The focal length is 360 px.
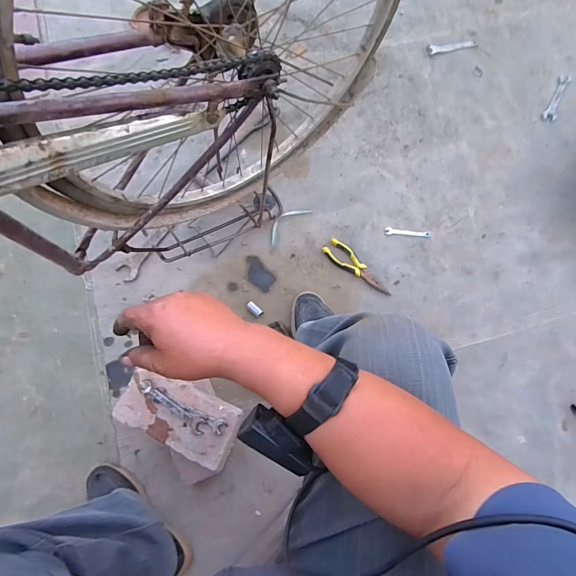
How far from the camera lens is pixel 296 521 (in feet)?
1.28

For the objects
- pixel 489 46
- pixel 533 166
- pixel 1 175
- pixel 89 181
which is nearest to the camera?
pixel 1 175

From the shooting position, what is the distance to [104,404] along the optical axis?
32.41 inches

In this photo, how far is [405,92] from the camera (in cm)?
100.6

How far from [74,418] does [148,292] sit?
321 mm

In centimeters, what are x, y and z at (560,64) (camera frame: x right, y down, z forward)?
(76.3, -62.7, 102.1)

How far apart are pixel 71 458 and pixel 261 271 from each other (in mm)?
588

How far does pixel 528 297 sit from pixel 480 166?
34.5 cm

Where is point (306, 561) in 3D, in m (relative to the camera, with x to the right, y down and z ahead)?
(0.019, 0.278, 0.371)

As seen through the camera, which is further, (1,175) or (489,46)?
(489,46)

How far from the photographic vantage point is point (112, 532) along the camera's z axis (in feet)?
1.95

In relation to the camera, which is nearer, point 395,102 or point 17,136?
point 17,136

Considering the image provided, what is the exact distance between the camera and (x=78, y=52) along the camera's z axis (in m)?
0.41

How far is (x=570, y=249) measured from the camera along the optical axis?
891 mm

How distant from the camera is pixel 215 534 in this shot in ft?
2.47

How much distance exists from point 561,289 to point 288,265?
0.64m

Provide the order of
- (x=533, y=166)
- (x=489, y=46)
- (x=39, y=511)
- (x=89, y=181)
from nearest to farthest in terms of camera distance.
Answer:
1. (x=89, y=181)
2. (x=39, y=511)
3. (x=533, y=166)
4. (x=489, y=46)

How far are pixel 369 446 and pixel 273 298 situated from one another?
60.2 centimetres

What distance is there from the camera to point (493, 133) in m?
0.94

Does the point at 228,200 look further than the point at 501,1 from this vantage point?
No

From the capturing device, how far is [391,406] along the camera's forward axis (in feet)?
0.95

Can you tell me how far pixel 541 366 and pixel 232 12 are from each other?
2.948 ft

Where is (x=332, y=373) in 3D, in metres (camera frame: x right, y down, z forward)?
(0.037, 0.071, 0.301)
